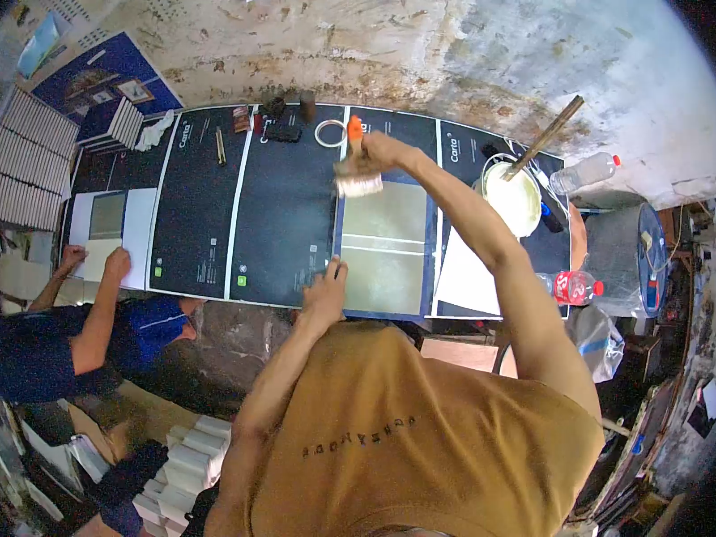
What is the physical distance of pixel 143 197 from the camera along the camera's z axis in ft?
2.27

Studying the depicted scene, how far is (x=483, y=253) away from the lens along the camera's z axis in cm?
37.6

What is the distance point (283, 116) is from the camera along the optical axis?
729 mm

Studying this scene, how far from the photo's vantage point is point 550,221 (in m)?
0.80

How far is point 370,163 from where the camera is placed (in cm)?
49.5

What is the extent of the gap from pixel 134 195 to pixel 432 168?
938mm

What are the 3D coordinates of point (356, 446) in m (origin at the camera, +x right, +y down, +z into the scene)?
(0.001, 0.190, 0.248)

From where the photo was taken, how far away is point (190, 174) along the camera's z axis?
704 mm

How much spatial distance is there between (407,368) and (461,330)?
142.4 centimetres

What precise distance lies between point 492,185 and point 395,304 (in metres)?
0.40

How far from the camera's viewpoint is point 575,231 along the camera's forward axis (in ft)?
3.97

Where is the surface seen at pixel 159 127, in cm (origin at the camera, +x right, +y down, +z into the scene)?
(-70.7, -51.4, 69.8)

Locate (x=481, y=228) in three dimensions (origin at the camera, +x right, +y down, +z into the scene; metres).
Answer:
(0.182, -0.058, 0.371)

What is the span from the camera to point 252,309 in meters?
1.49

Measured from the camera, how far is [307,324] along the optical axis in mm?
457

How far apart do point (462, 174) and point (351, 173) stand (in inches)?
16.19
